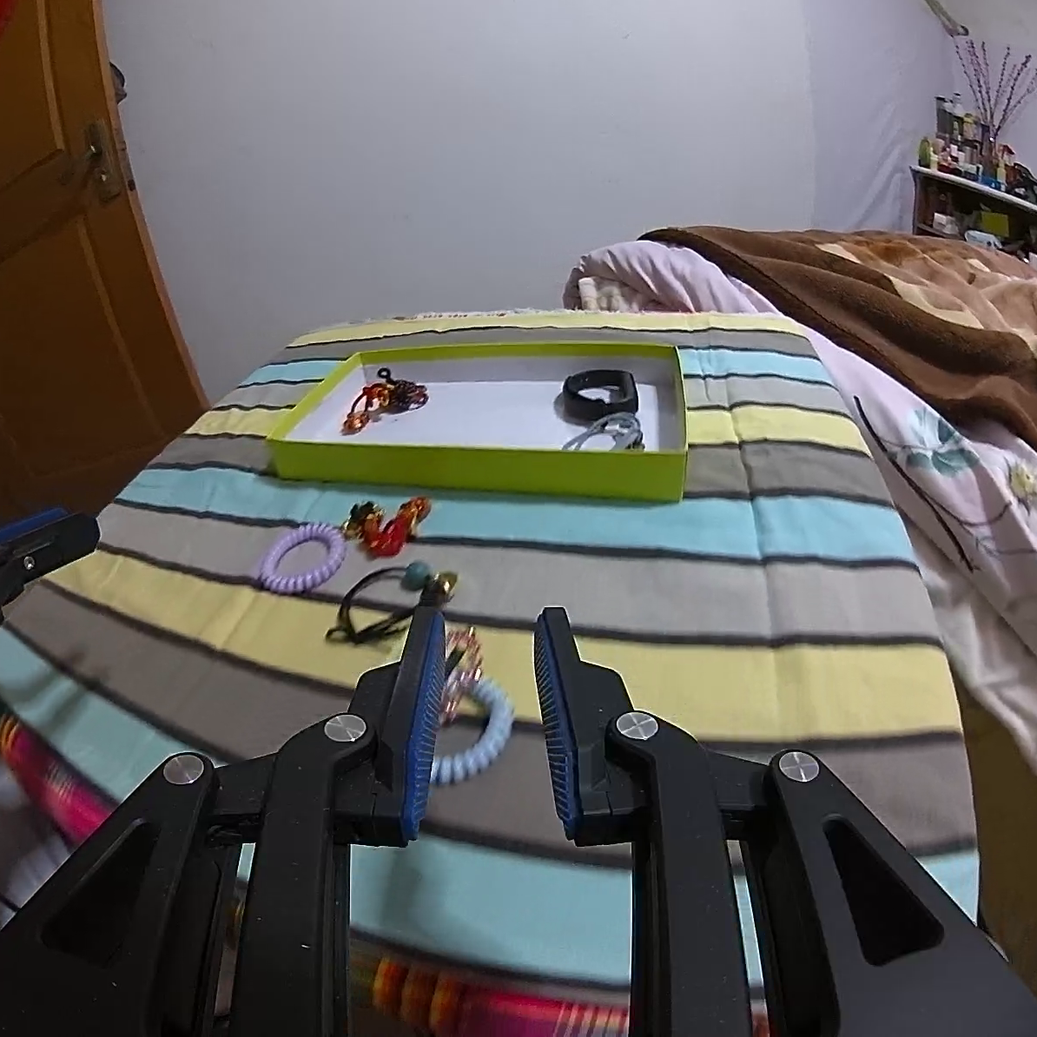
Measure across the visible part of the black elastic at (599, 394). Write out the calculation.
Actual size ≈ 5.4 cm
Opposite edges: (562, 401), (636, 388)
Size in the image = √((636 - 562)² + (401 - 388)²) = 75 px
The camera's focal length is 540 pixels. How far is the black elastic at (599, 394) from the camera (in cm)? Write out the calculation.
Depth = focal length · actual size / size in the image = 540 · 5.4 / 75 = 38.9 cm
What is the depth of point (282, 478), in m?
0.374
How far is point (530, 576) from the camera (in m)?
0.267
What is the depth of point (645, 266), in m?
0.715
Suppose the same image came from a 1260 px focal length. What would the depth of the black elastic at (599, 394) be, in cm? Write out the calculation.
Depth = focal length · actual size / size in the image = 1260 · 5.4 / 75 = 90.7 cm
